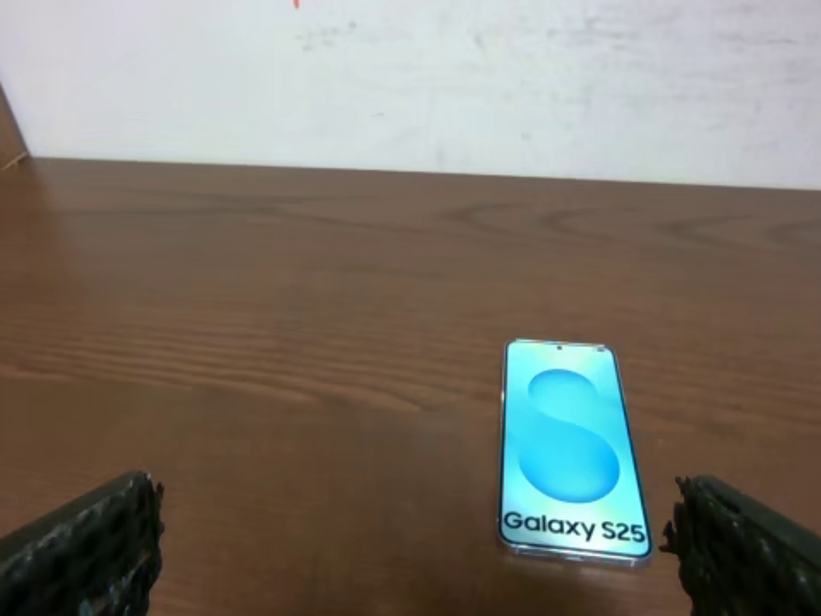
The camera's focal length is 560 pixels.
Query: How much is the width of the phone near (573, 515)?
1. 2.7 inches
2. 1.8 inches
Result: 1
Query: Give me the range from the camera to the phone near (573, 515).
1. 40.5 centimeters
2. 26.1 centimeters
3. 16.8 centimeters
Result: 2
